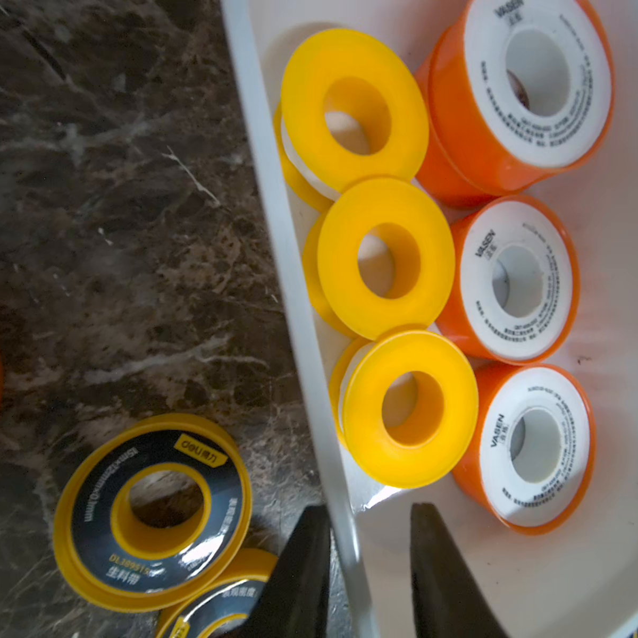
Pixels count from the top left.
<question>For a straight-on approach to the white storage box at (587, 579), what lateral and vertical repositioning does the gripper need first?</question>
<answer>right 3.5 inches, down 2.6 inches</answer>
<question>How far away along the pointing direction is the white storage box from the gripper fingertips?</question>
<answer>0.9 inches</answer>
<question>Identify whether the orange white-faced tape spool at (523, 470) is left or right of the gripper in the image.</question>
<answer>right</answer>
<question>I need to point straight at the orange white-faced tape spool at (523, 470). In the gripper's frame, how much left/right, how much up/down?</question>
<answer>right 2.8 inches, down 1.8 inches</answer>
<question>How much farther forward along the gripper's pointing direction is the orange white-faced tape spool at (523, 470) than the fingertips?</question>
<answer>2.2 inches</answer>
